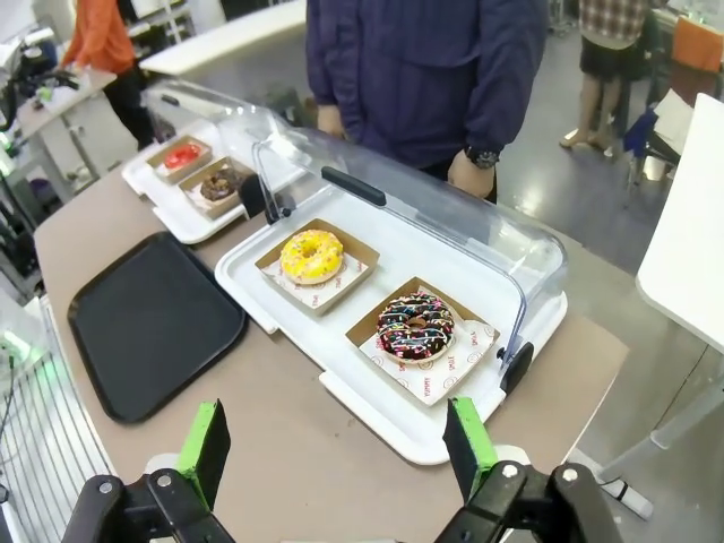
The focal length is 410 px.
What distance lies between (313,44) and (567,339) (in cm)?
72.9

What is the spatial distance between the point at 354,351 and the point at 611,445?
3.833 ft

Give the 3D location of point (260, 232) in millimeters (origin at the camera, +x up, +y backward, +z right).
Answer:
(78, -651, -166)

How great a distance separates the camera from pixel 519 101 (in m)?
0.63

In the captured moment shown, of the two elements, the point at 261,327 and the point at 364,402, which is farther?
the point at 261,327

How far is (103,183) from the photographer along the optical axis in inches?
36.13

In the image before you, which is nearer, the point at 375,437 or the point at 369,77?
the point at 375,437

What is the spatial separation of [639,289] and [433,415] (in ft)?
1.22

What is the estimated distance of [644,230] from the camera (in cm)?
178.0

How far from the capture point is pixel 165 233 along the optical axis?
0.72 meters

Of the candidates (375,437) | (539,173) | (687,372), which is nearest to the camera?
(375,437)

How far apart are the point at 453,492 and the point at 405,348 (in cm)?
17.3

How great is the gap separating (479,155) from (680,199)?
0.43m

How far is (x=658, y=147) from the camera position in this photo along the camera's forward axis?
1.63 meters

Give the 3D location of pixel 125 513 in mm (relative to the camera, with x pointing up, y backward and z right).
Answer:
(-57, -77, -58)

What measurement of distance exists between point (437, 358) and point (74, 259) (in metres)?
0.77

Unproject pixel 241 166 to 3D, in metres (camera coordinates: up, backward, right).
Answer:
(0.193, -0.659, -0.206)

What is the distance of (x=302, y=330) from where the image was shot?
0.54 meters

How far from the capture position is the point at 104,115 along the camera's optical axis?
250.3 centimetres

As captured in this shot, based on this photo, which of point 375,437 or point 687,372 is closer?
point 375,437

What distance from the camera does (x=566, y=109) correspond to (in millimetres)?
2675

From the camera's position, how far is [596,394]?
43.0 centimetres

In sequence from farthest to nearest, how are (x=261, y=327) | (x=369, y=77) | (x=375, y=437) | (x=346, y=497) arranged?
(x=369, y=77) → (x=261, y=327) → (x=375, y=437) → (x=346, y=497)
